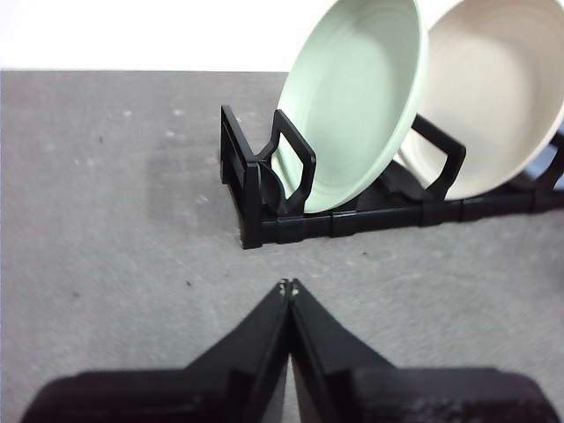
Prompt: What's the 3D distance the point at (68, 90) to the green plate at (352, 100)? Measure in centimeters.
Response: ~44.2 cm

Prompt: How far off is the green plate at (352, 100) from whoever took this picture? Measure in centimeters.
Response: 35.4 cm or so.

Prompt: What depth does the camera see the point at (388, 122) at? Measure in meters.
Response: Maybe 0.301 m.

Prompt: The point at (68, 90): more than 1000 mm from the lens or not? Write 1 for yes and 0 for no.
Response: 0

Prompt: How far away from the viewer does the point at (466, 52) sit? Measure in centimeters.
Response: Its depth is about 41.0 cm.

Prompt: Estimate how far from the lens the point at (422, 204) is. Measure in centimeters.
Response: It's 37.4 cm away.

